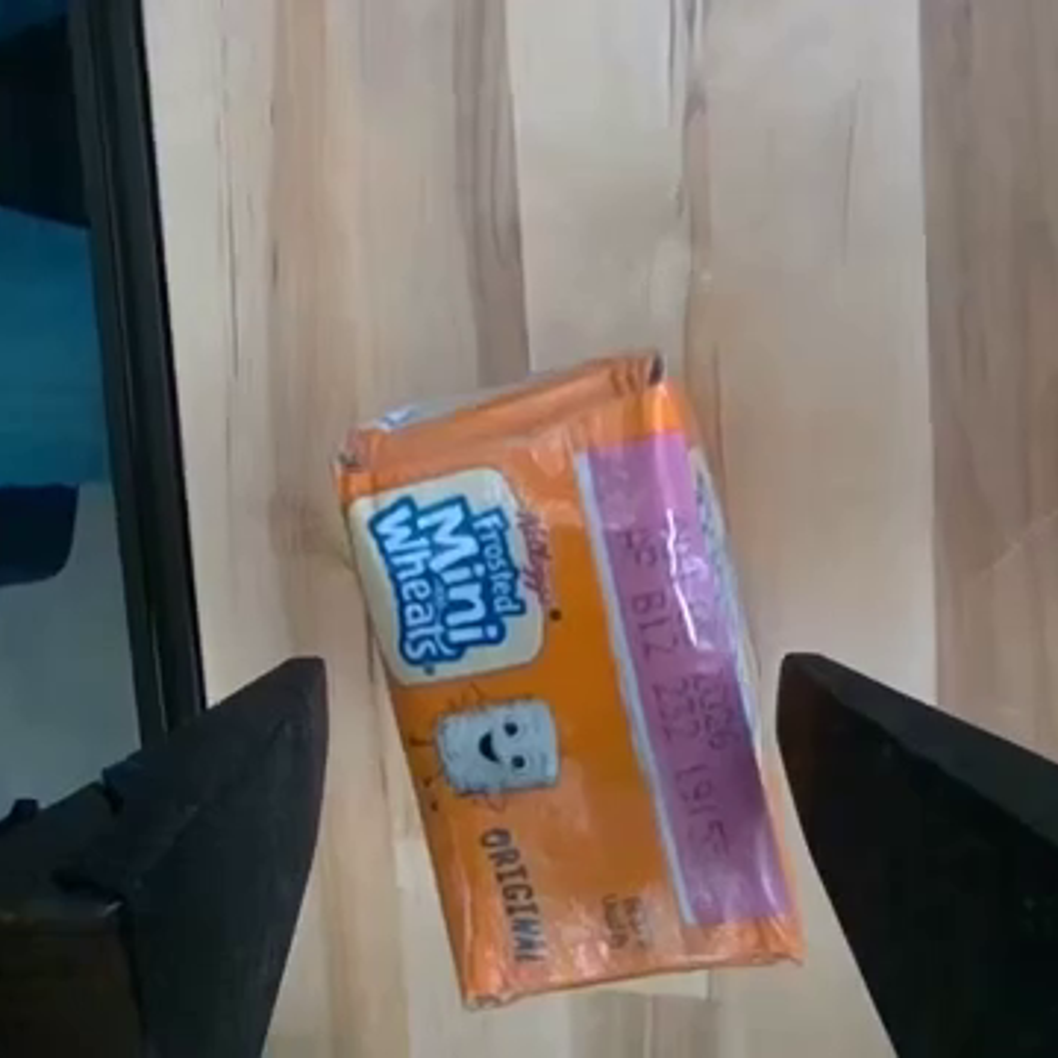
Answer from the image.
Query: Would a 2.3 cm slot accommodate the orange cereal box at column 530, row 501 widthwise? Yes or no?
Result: No
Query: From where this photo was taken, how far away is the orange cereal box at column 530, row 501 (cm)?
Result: Around 10.6 cm.
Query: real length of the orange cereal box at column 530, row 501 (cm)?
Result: About 6.8 cm, I think.
